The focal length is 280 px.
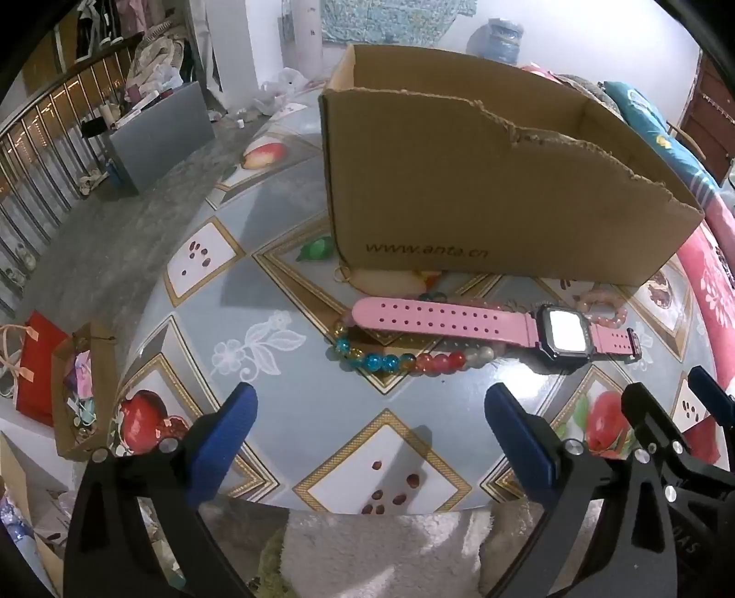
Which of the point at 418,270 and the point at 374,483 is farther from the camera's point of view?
the point at 418,270

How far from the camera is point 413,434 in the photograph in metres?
0.135

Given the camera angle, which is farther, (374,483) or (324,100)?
(374,483)

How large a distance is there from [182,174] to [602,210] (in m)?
1.561

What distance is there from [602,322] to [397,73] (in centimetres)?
32.9

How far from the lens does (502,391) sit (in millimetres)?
98

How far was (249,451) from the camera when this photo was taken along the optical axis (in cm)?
12.9

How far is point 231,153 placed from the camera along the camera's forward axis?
1121mm

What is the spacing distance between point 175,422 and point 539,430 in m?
0.183

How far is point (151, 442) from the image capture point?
0.402 ft

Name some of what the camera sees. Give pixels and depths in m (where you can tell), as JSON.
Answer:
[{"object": "multicoloured bead bracelet", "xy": [404, 361]}, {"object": "patterned tablecloth", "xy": [276, 285], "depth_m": 0.178}, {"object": "red bag", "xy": [39, 364]}, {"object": "small gold ring", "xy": [342, 275]}, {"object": "railing", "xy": [46, 138]}, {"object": "open cardboard box", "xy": [483, 184], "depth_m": 0.118}]

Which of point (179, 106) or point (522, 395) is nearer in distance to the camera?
point (522, 395)

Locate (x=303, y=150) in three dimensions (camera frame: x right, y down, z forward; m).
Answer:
(-0.069, -0.170, 0.262)

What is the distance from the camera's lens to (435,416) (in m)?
0.140

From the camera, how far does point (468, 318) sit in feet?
0.498

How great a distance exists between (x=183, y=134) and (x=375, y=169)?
1594mm

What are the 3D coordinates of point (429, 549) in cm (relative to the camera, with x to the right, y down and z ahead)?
(3.2, 12.7, 10.7)

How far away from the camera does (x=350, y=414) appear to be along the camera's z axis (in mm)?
140
